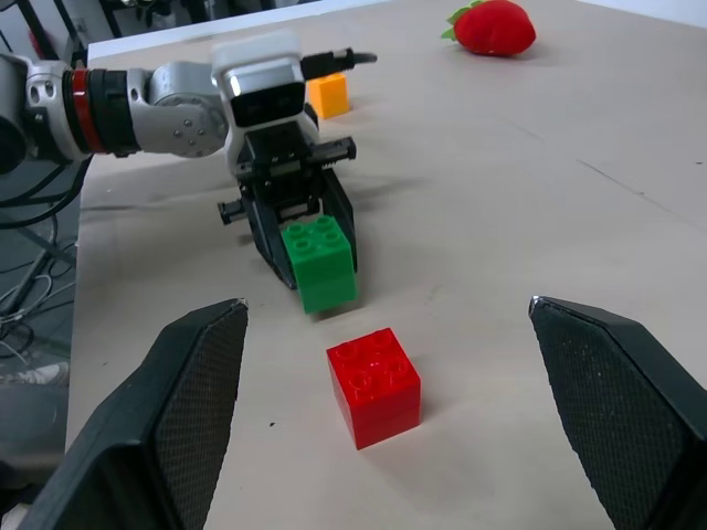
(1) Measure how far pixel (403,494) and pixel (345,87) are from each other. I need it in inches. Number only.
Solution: 14.8
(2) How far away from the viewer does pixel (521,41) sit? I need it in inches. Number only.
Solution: 20.4
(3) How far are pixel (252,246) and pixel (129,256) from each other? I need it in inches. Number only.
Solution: 3.4
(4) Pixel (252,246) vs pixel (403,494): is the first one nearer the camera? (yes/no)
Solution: no
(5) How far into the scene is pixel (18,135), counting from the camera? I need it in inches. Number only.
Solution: 10.7
